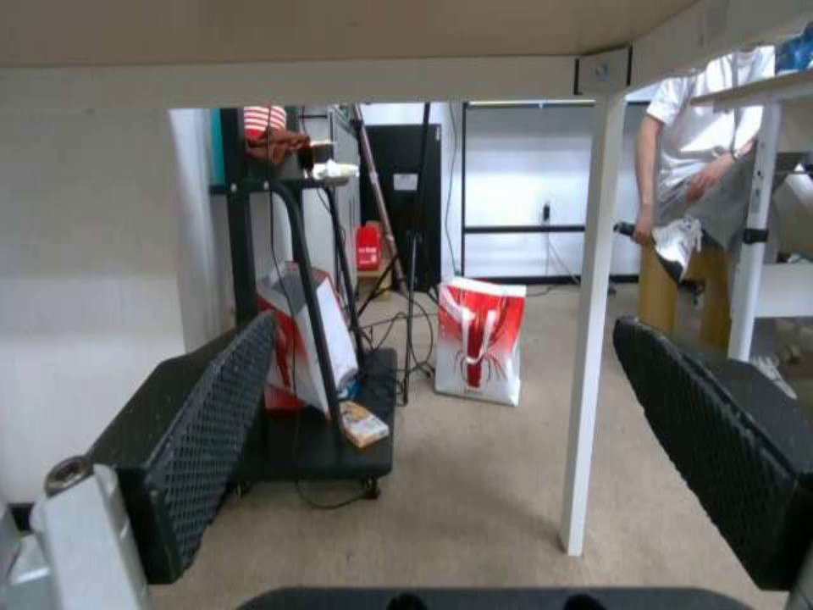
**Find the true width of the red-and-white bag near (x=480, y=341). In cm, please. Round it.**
Around 29 centimeters, I'd say.

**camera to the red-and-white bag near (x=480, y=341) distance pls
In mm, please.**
Its depth is about 1404 millimeters.

